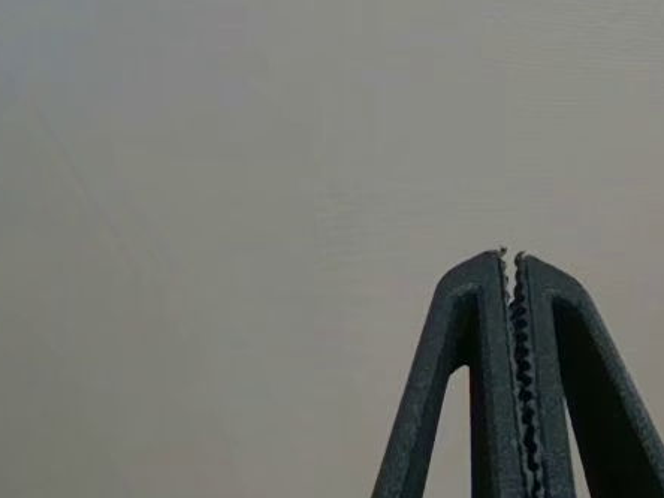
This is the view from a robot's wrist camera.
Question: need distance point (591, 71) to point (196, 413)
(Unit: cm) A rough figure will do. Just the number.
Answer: 31

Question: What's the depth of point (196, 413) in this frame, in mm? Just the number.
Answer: 598

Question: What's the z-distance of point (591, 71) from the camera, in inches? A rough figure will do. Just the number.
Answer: 19

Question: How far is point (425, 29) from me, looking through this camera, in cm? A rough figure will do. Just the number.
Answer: 49

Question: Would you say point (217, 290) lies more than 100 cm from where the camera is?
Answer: No.

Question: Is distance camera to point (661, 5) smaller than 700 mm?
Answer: Yes.

